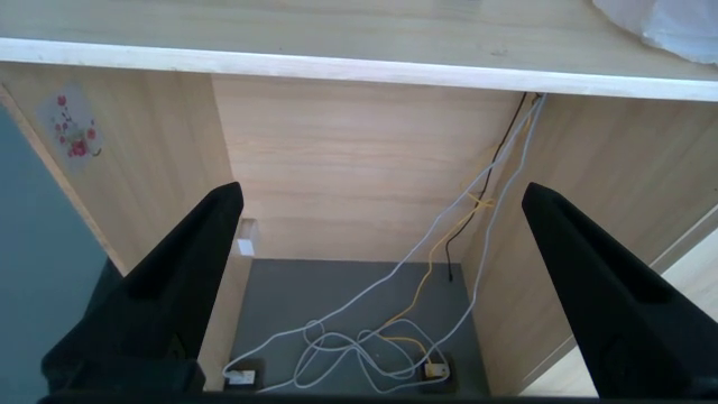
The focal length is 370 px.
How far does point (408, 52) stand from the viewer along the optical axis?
29.4cm

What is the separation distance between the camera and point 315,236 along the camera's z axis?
3.904ft

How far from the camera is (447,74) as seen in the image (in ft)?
0.924

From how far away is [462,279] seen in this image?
4.160 feet

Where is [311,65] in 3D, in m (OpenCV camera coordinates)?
(-0.036, -0.107, 0.272)

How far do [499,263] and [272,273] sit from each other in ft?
2.334

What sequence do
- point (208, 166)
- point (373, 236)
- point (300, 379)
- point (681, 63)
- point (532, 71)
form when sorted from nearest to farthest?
point (532, 71) < point (681, 63) < point (208, 166) < point (300, 379) < point (373, 236)

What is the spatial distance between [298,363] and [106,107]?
0.859 metres

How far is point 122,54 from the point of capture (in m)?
0.264

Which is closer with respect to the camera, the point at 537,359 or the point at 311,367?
the point at 537,359

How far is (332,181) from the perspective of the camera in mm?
1024

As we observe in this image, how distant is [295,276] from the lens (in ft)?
4.106

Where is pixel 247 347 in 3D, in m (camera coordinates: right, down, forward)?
(-0.332, 0.391, 1.103)

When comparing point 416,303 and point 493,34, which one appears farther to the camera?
point 416,303

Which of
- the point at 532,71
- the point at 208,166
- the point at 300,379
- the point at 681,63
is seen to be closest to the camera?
the point at 532,71

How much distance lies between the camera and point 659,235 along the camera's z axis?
1.809 feet

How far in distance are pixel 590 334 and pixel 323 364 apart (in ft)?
3.546

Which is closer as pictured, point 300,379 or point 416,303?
point 300,379

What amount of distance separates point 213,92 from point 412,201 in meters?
0.590

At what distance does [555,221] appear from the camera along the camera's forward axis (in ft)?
0.367

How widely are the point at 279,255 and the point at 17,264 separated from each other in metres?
0.660

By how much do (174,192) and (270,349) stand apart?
636mm

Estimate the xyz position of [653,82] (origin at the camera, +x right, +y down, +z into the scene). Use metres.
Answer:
(0.228, -0.103, 0.294)
